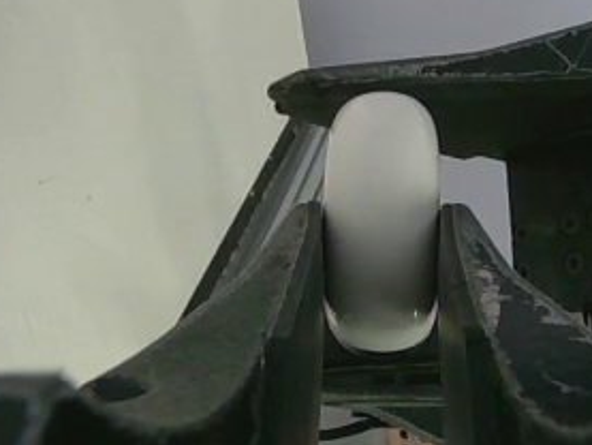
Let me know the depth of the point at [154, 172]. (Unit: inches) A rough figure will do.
~17 in

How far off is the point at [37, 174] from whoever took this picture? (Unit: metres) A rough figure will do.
~0.34 m

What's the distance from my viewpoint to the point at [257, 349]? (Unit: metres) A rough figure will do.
~0.09 m

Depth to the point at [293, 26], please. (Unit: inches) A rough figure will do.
~27 in

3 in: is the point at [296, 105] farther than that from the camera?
Yes

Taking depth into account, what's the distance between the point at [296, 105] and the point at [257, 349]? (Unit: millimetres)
~93 mm

